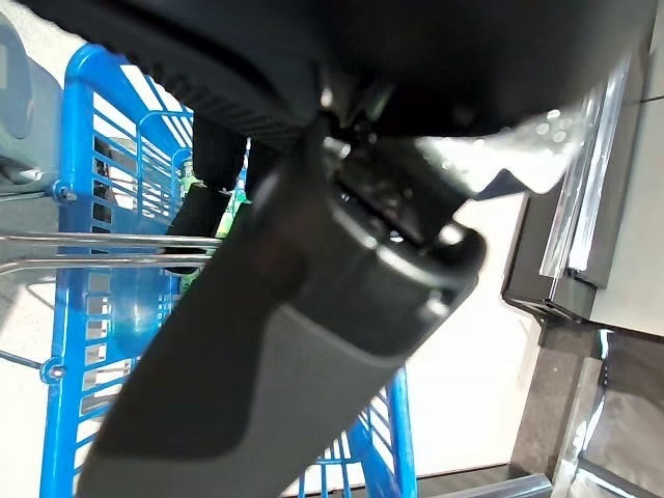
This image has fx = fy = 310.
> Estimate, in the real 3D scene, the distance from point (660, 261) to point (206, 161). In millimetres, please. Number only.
1288
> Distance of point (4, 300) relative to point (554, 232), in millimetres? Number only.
1158
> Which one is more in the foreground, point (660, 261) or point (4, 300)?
point (4, 300)
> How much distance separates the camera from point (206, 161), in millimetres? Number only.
142
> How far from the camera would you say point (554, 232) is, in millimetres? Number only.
876
